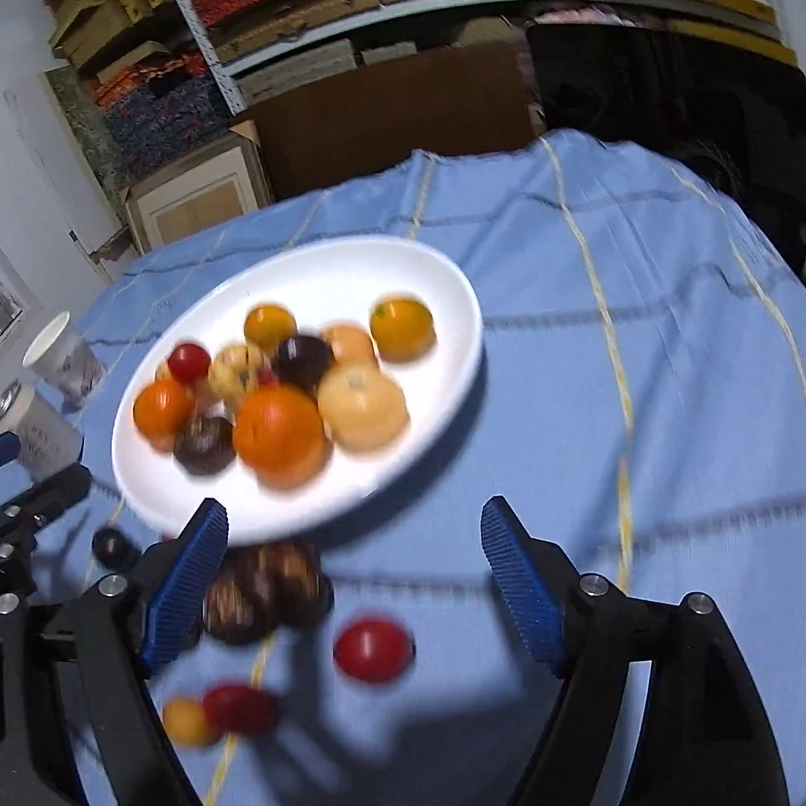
Someone behind the camera is looking at the dark cherry at pixel (304, 359). Which way should they turn their head to see the paper cup at pixel (57, 353), right or left? Left
For which would a laser rangefinder at the camera measure a longer light flight time: the tomato at pixel (373, 649) or the paper cup at pixel (57, 353)? The paper cup
From the camera's view, which of the two is not the leftmost: the tomato at pixel (373, 649) or the paper cup at pixel (57, 353)? The tomato
A robot ignoring depth compares the image sizes of the tomato at pixel (373, 649) and the dark cherry at pixel (304, 359). Would it underestimate or overestimate the true size of the dark cherry at pixel (304, 359) relative to the tomato at pixel (373, 649)? Underestimate
